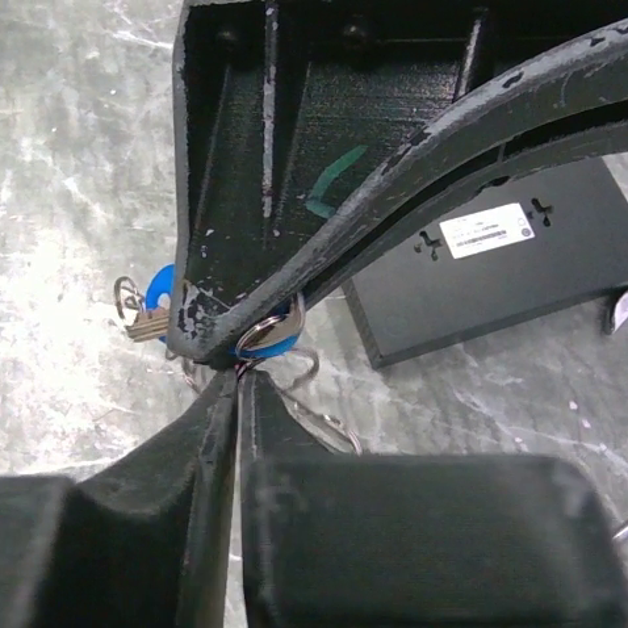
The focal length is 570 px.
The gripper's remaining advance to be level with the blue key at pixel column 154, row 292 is 2cm.
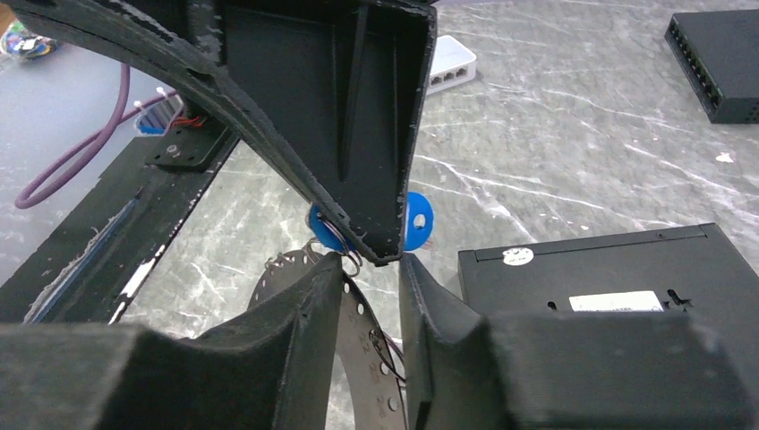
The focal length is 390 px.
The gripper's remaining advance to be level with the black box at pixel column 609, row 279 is 3cm.
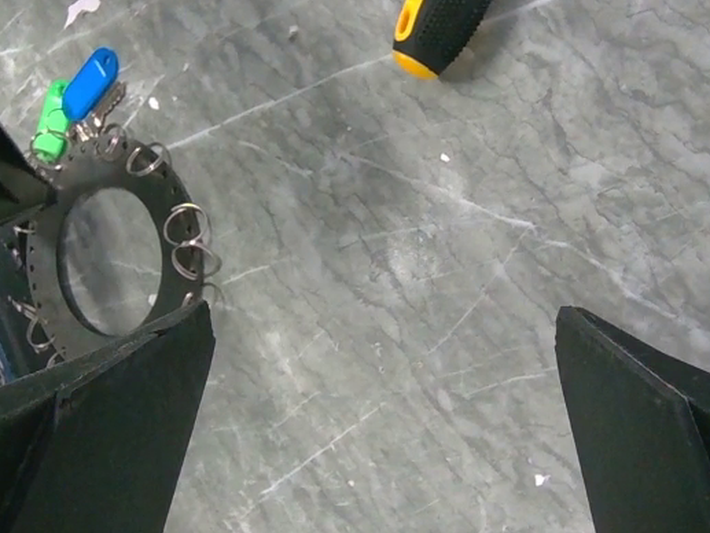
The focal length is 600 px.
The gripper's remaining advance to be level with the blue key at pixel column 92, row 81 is 20cm.
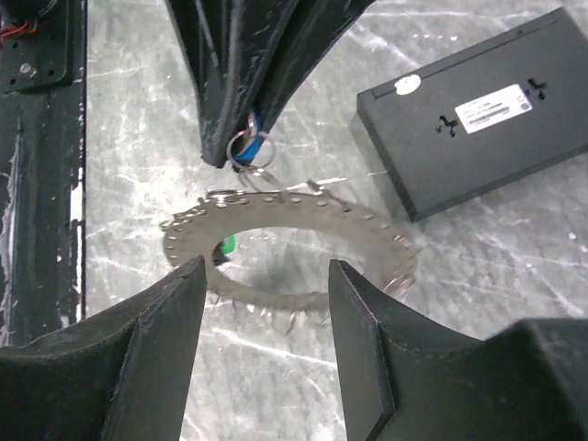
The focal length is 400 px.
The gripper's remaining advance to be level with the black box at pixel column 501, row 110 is 15cm.
